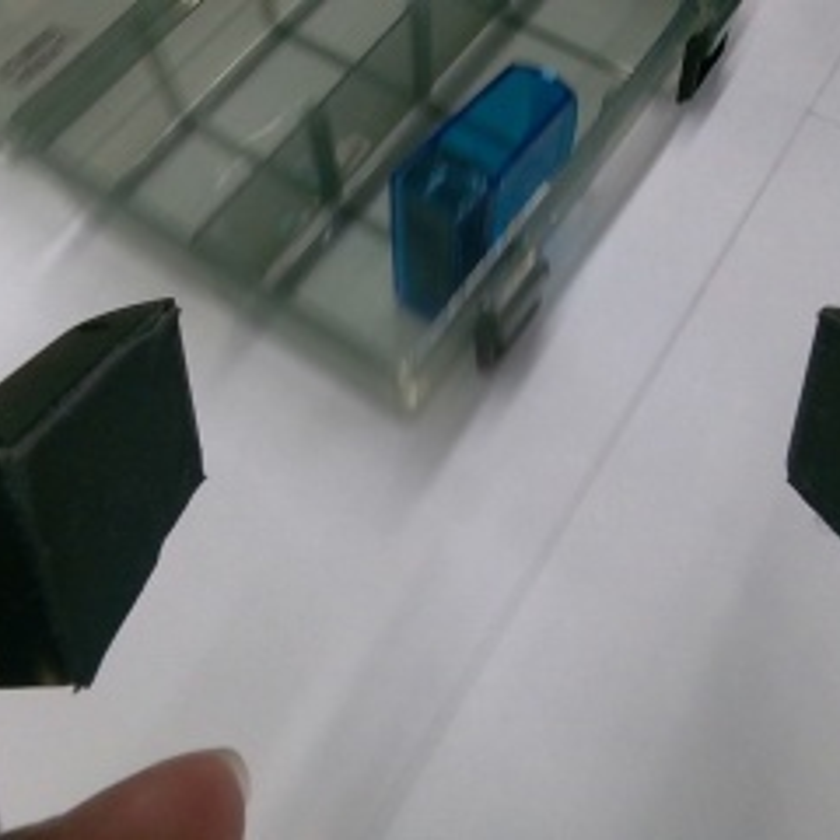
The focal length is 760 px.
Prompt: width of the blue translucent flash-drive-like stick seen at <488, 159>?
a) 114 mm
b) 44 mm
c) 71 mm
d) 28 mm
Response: d

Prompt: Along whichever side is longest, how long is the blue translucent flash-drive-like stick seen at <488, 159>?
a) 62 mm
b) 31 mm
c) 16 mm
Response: a

